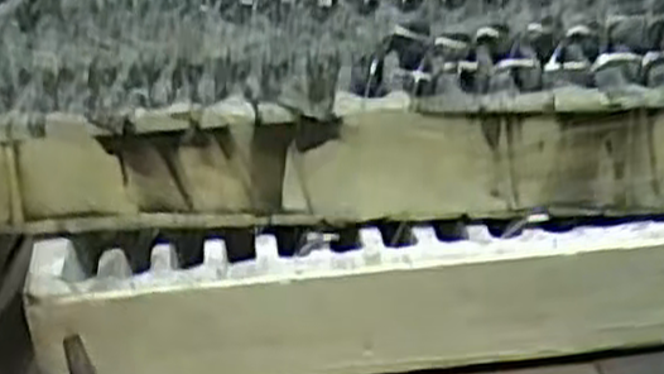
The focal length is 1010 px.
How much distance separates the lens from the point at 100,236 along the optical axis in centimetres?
66.2

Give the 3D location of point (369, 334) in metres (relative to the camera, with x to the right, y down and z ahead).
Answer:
(0.024, 0.094, 0.645)

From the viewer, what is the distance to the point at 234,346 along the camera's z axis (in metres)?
0.64

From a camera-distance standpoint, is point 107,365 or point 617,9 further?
point 617,9

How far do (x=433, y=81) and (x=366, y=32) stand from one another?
0.12 metres

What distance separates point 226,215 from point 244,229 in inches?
0.65

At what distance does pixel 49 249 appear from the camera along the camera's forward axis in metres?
0.66

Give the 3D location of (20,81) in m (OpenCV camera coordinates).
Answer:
(-0.243, -0.082, 0.782)

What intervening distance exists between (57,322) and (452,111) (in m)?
0.27

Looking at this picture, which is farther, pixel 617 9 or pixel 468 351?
pixel 617 9

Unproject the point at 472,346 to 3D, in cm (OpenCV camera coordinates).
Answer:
(9.1, 10.4, 66.3)

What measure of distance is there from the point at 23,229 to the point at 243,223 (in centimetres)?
14.8

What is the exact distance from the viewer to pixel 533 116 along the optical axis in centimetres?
62.4

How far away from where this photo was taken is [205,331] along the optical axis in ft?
2.07

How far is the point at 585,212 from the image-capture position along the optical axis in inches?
25.70

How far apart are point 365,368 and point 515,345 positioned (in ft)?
0.33

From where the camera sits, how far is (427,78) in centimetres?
68.6

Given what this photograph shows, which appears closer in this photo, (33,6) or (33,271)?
(33,271)

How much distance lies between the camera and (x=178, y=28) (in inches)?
30.57

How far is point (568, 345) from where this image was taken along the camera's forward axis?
2.213 feet

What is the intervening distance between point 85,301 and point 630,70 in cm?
38.2
